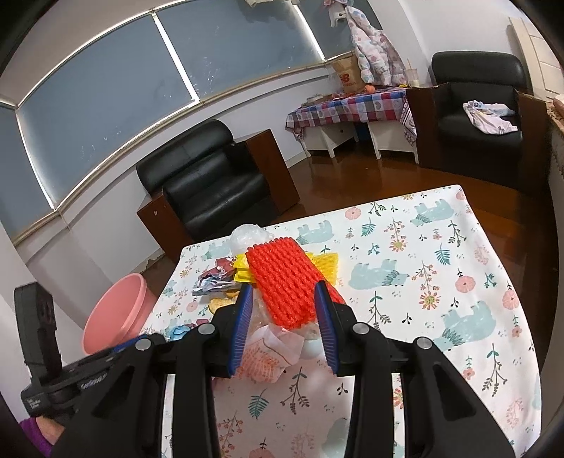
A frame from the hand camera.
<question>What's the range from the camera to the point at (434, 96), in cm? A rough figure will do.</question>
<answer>The camera is 81 centimeters from the point at (434, 96).</answer>
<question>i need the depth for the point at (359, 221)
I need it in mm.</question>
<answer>That's 287 millimeters.</answer>
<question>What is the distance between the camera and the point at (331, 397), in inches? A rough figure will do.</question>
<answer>Close to 5 inches.</answer>
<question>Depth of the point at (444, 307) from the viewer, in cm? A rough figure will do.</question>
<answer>It's 15 centimeters away.</answer>
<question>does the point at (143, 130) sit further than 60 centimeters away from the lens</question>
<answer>yep</answer>
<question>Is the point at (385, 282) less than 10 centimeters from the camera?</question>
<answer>nope</answer>
